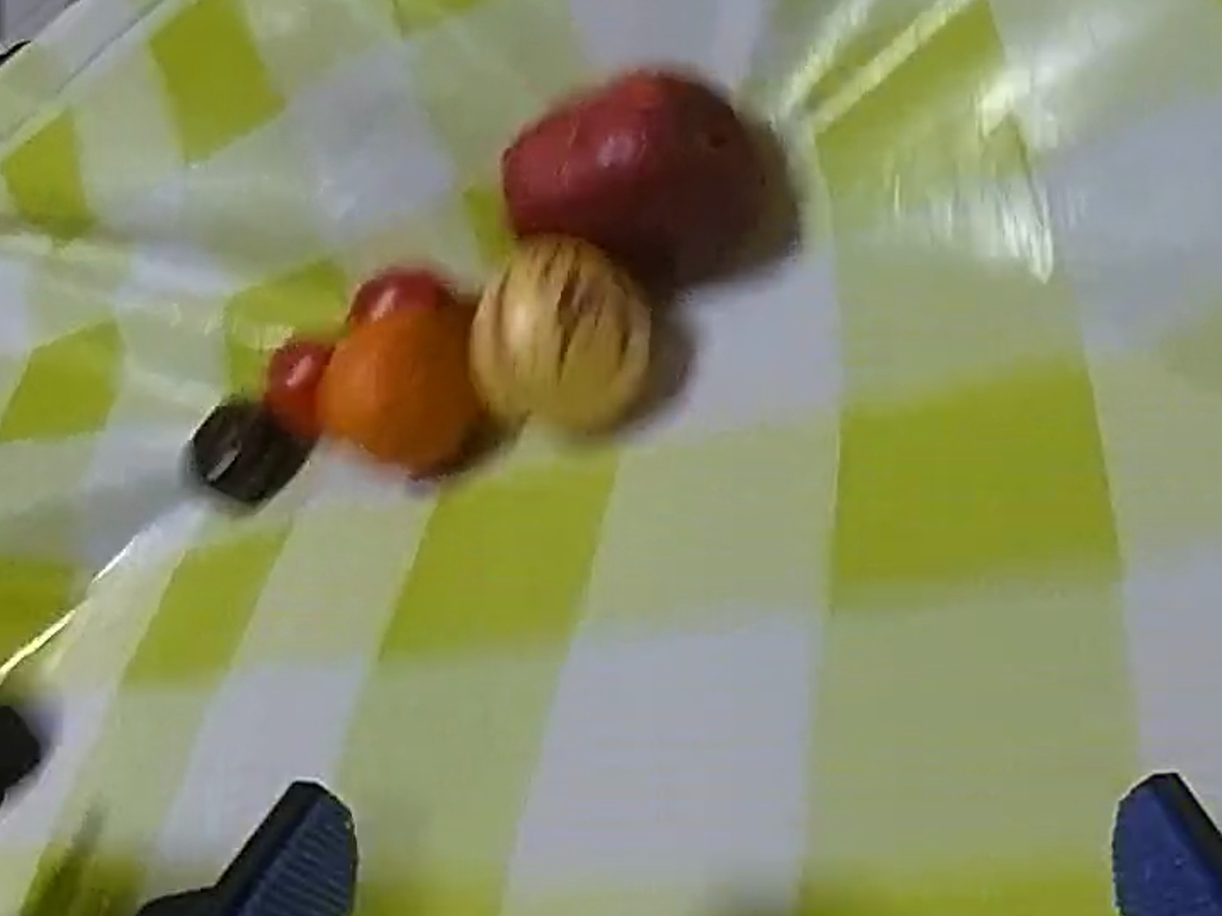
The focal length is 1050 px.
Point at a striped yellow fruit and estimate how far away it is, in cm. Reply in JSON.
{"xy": [565, 325], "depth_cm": 24.1}
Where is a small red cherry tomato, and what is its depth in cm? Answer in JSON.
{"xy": [405, 288], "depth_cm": 29.6}
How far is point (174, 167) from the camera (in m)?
0.340
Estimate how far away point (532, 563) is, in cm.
24.4
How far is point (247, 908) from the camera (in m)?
0.081
